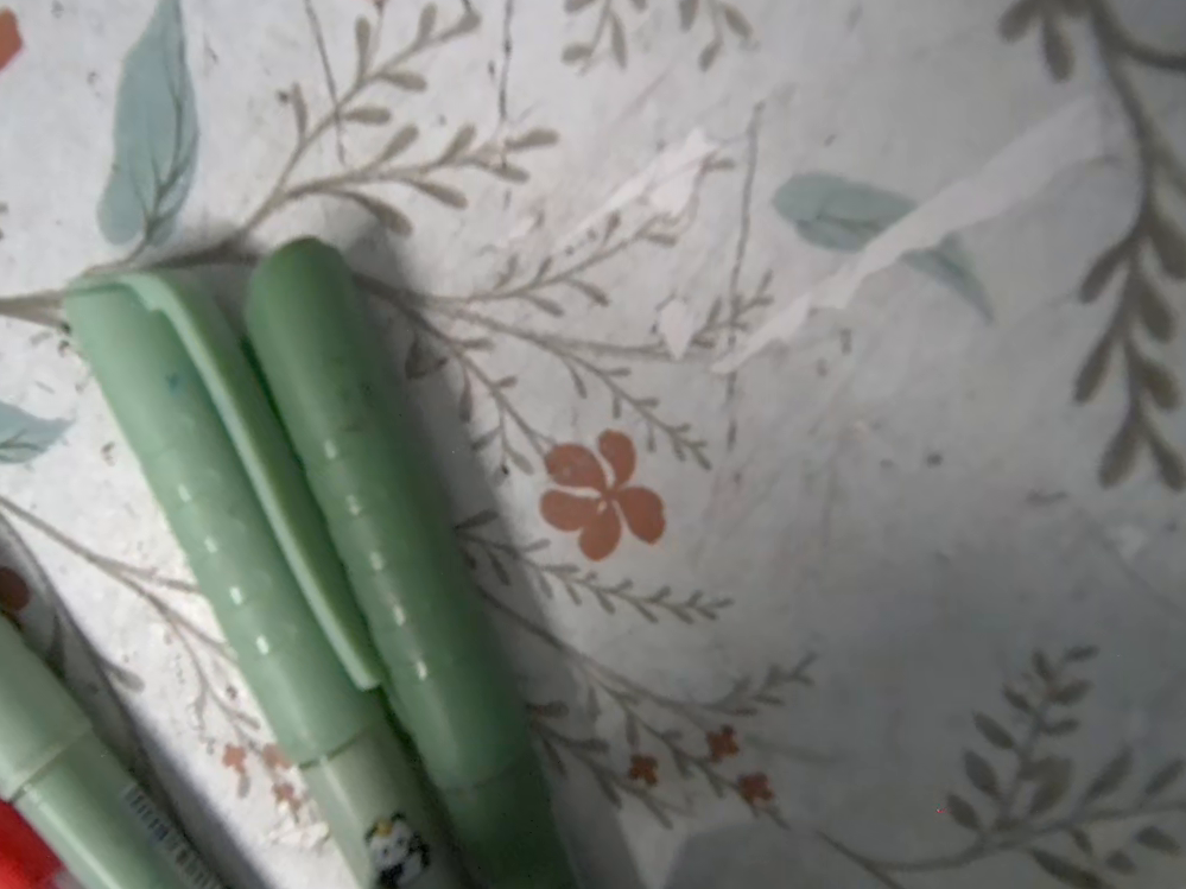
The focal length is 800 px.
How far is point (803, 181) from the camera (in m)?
0.08
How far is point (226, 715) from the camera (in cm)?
10.8
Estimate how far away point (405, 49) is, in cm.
8.8
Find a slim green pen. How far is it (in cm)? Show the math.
Position in the image: (343, 407)
Opposite edges: (414, 745), (521, 702)
Span in the image = √((521 - 414)² + (745 - 702)²) = 115 px
Actual span ≈ 1.3 cm
Distance from the camera = focal length × actual span / span in the image = 800 × 1.3 / 115 = 9.0 cm
